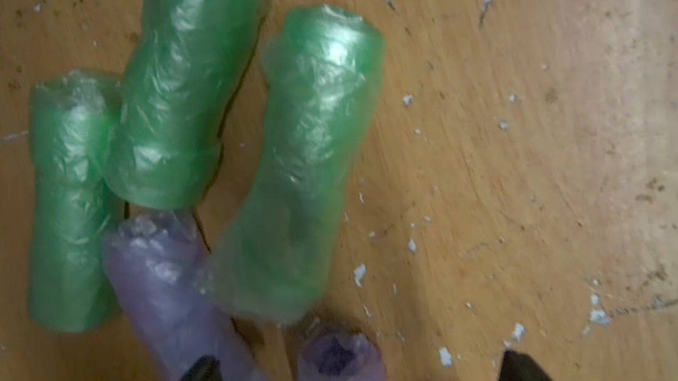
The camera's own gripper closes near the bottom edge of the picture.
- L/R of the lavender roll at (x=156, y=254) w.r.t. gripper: left
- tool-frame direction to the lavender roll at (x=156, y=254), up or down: down
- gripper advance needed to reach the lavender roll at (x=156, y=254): 6.1 centimeters
